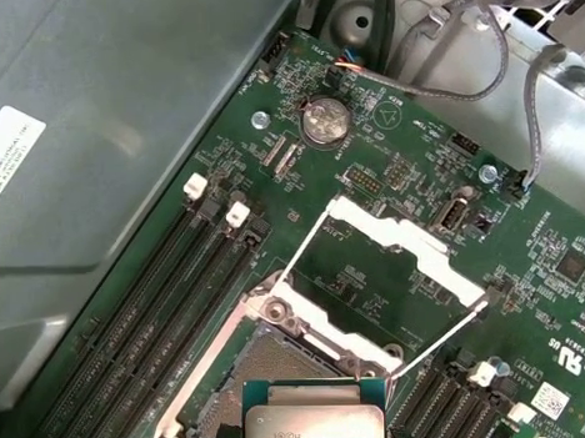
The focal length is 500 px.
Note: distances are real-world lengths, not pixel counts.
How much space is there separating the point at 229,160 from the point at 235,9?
6.4 centimetres

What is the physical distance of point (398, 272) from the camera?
211mm

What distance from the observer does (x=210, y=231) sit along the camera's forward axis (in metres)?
0.207

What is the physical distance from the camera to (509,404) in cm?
19.4

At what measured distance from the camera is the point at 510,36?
24.1 centimetres

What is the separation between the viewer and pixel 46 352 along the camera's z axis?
0.675ft

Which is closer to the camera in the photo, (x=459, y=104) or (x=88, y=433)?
(x=88, y=433)

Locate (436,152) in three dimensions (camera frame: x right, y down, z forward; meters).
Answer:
(0.063, -0.029, 0.216)

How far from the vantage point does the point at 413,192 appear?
21.5cm

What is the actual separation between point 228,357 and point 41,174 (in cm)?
11.3

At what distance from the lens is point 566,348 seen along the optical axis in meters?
0.208

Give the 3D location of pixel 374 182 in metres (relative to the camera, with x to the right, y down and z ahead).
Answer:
(0.035, -0.016, 0.214)

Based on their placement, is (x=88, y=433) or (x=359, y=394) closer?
(x=359, y=394)

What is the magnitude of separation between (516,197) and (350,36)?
0.348 feet

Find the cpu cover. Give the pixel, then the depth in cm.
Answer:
(399,236), 16.0 cm

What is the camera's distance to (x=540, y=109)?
0.233 metres

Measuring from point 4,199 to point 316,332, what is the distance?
125mm

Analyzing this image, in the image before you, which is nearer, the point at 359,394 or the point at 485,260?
the point at 359,394
